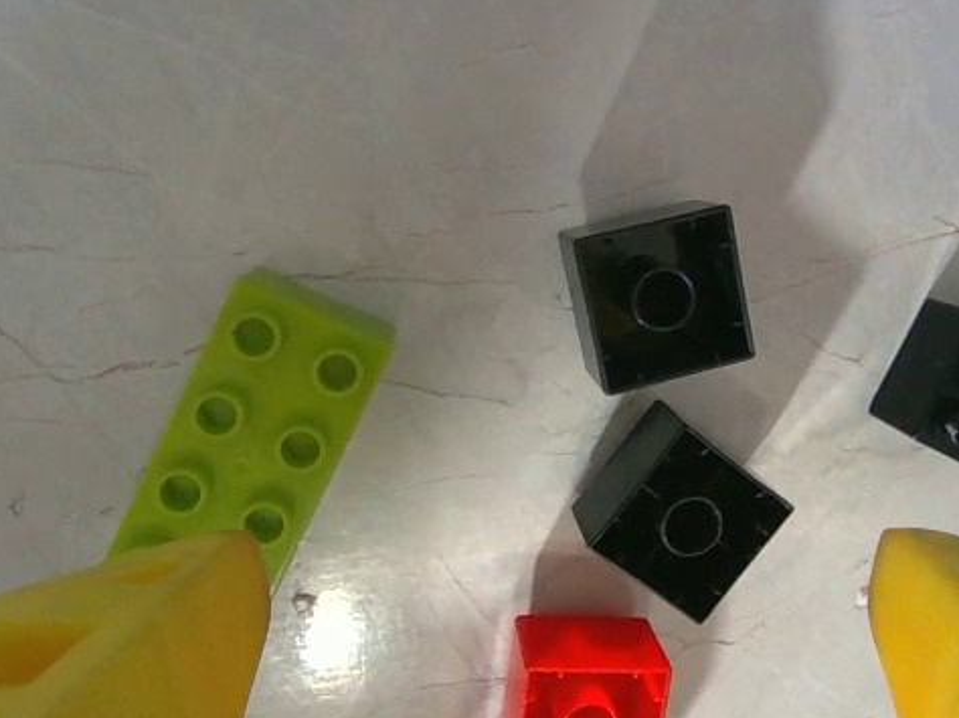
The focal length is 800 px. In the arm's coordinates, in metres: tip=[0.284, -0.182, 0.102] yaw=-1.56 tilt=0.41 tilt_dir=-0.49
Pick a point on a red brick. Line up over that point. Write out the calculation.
Red brick: at (589, 690)
Spot straight below the gripper: (486, 398)
Offset right in the picture ≈ 0.018 m
Offset up in the picture ≈ -0.060 m
Picture right, in the arm's axes = (cos(yaw), sin(yaw)) = (cos(-1.56), sin(-1.56)) = (0.011, -1.000)
Picture up, in the arm's axes = (-sin(yaw), cos(yaw)) = (1.000, 0.011)
Move = offset right * picture right + offset up * picture up = 0.018 * (0.011, -1.000) + (-0.060) * (1.000, 0.011) = (-0.060, -0.019) m
Target = tip + move = (0.284, -0.182) + (-0.060, -0.019) = (0.224, -0.201) m
Length of the move = sqrt((-0.060)^2 + (-0.019)^2) = 0.063 m
Lined up before moving (within 0.02 m)? 0.063 >= 0.02, so no
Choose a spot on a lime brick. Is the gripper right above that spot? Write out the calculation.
Lime brick: at (255, 423)
Spot straight below the gripper: (486, 398)
Offset right in the picture ≈ -0.045 m
Offset up in the picture ≈ 0.002 m
Picture right, in the arm's axes = (cos(yaw), sin(yaw)) = (cos(-1.56), sin(-1.56)) = (0.011, -1.000)
Picture up, in the arm's axes = (-sin(yaw), cos(yaw)) = (1.000, 0.011)
Move = offset right * picture right + offset up * picture up = -0.045 * (0.011, -1.000) + 0.002 * (1.000, 0.011) = (0.002, 0.045) m
Target = tip + move = (0.284, -0.182) + (0.002, 0.045) = (0.286, -0.137) m
Length of the move = sqrt(0.002^2 + 0.045^2) = 0.045 m
Lined up (within 0.02 m)? 0.045 >= 0.02, so no
